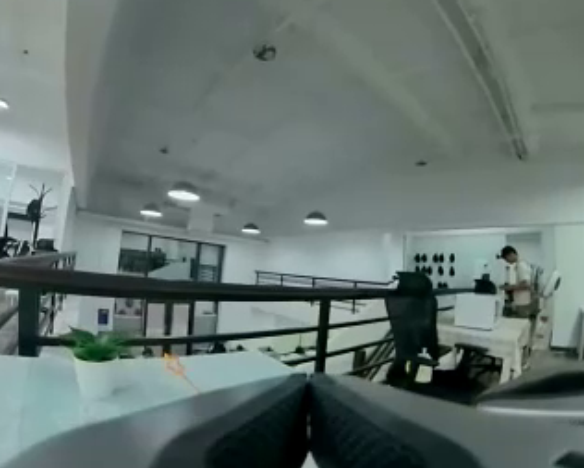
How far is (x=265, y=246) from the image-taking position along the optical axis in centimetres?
672.8

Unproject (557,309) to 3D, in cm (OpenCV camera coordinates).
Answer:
(463.7, 133.6, 360.9)

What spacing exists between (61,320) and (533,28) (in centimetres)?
616.0

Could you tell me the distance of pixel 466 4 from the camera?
171.8 centimetres

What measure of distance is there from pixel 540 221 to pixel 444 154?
2224 millimetres

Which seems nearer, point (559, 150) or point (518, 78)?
point (518, 78)

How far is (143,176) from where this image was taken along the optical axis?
6.23 m

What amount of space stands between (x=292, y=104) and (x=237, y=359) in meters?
3.74

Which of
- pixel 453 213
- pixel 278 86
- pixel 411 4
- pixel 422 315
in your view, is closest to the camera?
pixel 422 315

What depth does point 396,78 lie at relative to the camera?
311.3 cm

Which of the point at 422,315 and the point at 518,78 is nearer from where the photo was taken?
the point at 422,315

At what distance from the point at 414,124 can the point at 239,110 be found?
9.064ft

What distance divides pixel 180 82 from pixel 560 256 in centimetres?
674.7

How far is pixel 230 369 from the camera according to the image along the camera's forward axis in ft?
2.84

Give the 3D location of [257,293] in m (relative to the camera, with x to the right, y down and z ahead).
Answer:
(-0.158, 0.271, 1.256)

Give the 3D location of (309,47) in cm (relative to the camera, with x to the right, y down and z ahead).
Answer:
(17.2, -208.0, 276.6)

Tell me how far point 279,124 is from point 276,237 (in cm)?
309.2

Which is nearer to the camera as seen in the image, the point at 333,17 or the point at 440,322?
the point at 440,322

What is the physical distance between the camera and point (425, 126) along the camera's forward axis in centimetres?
402.7

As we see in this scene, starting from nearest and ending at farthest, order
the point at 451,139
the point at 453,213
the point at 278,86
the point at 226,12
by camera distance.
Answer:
1. the point at 226,12
2. the point at 278,86
3. the point at 451,139
4. the point at 453,213

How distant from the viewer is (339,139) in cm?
477.6

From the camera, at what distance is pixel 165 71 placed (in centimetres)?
317.7

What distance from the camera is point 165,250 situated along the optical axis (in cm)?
622.0
